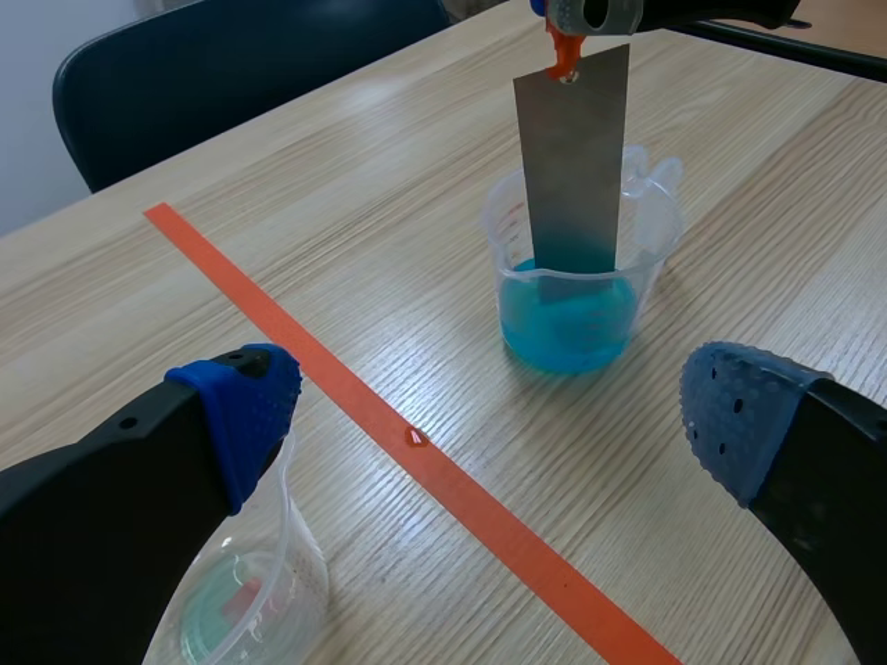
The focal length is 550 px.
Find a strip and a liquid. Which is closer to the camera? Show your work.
Strip: pixel (577, 601), depth ≈ 22.8 cm
Liquid: pixel (571, 333), depth ≈ 27.4 cm
Depths: 22.8 < 27.4
Answer: strip
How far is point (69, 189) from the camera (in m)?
1.18
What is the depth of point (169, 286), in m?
0.38
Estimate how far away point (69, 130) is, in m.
0.48
